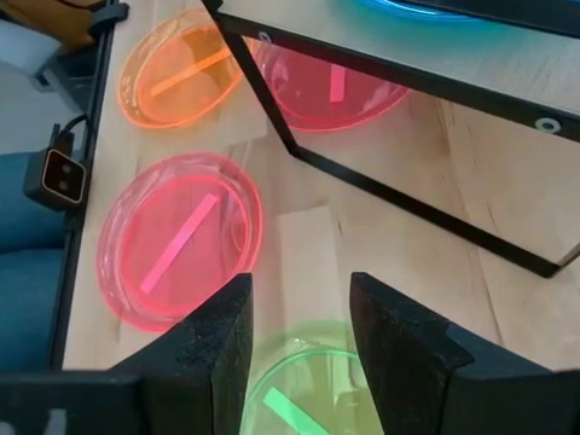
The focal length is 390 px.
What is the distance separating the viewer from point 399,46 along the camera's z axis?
16.1cm

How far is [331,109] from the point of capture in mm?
341

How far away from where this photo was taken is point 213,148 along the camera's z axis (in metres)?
0.364

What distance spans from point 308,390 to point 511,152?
0.215 m

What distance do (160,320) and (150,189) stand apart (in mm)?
126

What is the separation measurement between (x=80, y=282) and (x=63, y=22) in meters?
0.739

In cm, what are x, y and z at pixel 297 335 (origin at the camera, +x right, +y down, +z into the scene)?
(0.5, 8.2, 27.5)

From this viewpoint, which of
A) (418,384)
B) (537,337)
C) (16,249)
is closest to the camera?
(418,384)

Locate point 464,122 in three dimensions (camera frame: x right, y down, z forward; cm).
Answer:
(13.0, -7.1, 30.1)

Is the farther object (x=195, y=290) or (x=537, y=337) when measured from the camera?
(x=195, y=290)

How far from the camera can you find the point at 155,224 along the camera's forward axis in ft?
1.136

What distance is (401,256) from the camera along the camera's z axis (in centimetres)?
27.6

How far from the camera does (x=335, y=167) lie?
31.8 centimetres

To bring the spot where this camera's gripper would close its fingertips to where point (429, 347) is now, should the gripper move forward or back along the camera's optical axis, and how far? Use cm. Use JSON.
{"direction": "back", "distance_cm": 4.3}

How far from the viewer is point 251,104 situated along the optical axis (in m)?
0.370

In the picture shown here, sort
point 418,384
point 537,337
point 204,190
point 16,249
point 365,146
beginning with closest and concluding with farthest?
point 418,384 < point 537,337 < point 365,146 < point 204,190 < point 16,249

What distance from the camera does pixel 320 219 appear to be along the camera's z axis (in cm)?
30.4

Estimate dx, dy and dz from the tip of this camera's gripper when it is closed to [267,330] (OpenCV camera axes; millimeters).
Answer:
(-21, 62, 173)

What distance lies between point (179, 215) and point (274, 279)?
0.359 feet

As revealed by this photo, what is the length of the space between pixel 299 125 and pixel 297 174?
0.049m

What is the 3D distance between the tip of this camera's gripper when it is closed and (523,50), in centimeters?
11.7

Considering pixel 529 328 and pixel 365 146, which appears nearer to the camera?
pixel 529 328

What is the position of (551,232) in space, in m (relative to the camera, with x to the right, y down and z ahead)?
(0.164, 0.009, 0.255)

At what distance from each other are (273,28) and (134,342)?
25.5cm

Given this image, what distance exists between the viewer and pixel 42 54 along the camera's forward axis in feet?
2.559

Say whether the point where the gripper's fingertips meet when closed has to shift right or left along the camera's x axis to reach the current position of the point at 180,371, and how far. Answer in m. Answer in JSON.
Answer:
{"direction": "left", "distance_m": 0.020}

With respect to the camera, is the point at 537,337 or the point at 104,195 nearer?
the point at 537,337
